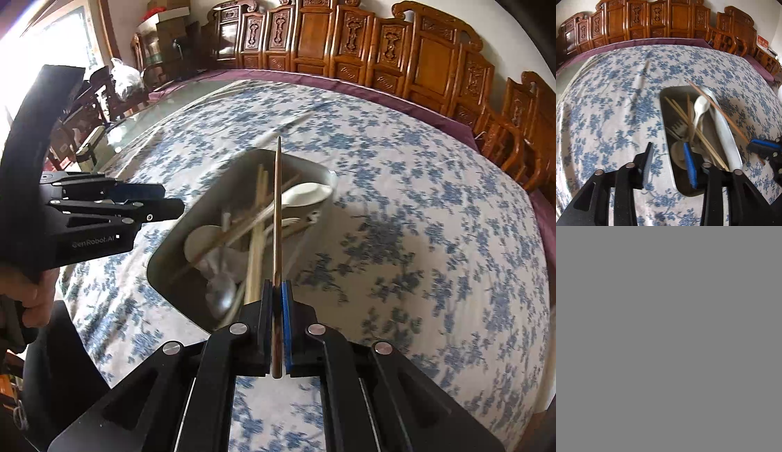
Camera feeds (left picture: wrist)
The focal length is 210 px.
1. What depth would a depth sensor at the camera report for the dark brown chopstick at pixel (277, 209)?
15.6 cm
2. Seen from the camera, which is farther off, the long pale utensil at pixel (277, 232) or the white spoon at pixel (310, 193)?
the white spoon
3. Work out how far the metal tray at pixel (174, 243) is from the camera's viewpoint.
20.0 cm
4. closer to camera: the surface at (345, 221) or the surface at (367, 315)?
the surface at (367, 315)
5. What's the camera depth reading for the surface at (256, 345)?
7.6 cm
6. How much distance lies between the dark brown chopstick at pixel (277, 209) and the metal tray at pixel (174, 243), point to point?
11.7 cm
7. 20 cm — is the surface at (156, 143) closer than that to the camera? Yes or no?
no
